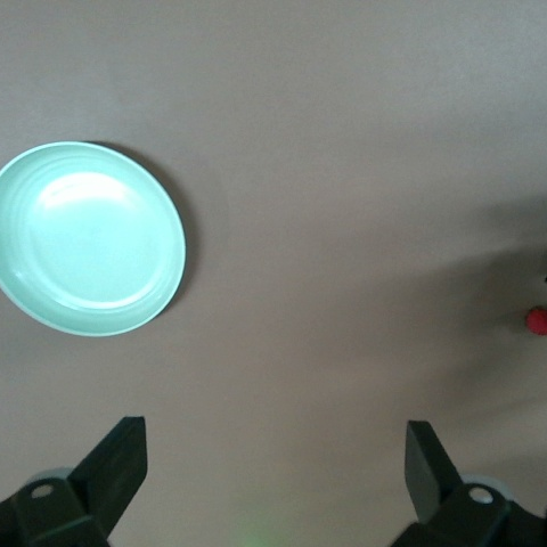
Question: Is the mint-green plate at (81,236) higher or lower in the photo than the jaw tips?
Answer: higher

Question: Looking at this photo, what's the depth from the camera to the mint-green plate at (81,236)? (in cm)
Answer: 45.8 centimeters

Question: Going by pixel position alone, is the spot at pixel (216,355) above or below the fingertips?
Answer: above

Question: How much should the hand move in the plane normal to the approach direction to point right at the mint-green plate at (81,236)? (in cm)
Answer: left: 22.2 centimeters, up: 8.0 centimeters

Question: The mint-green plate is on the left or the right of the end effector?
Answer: left

